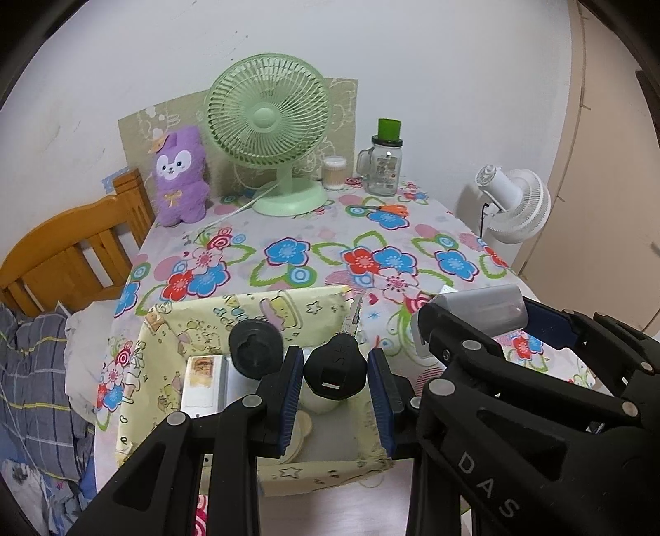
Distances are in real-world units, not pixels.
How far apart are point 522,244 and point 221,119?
4.870 feet

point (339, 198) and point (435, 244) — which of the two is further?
point (339, 198)

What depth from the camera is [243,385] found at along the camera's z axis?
0.242m

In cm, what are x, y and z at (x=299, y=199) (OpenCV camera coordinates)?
(-7.0, -18.7, 51.1)

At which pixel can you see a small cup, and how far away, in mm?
[334,173], 569 mm

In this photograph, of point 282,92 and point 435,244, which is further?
point 435,244

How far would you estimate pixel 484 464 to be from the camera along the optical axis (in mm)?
36

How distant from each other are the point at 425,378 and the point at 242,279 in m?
0.289

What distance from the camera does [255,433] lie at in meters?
0.065

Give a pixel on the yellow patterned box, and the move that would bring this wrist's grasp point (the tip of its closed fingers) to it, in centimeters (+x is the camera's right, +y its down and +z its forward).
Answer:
[256, 309], offset (-6.8, -1.5, 8.9)

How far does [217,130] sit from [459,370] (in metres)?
0.464

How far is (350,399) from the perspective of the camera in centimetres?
22.0

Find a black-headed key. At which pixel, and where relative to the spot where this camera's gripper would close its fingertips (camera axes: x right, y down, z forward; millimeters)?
[335,371], offset (2, 4, -16)

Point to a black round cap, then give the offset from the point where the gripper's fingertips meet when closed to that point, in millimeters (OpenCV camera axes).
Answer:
(255, 349), offset (-70, 21, 89)

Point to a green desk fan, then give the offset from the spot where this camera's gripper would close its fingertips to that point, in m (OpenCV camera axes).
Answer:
(272, 136), offset (-0.097, -0.279, 0.217)

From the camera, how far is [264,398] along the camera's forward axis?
0.252ft

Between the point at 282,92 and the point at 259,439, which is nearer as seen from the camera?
the point at 259,439

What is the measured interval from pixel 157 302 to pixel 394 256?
0.394 m

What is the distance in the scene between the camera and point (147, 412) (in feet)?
0.488

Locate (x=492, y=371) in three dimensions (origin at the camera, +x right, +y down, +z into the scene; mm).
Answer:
(47, 24, 60)

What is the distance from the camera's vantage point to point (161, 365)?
7.57 inches

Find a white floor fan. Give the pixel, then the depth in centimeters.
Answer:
(514, 202), 64.2 centimeters

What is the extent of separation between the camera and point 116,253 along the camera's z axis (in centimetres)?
52.5
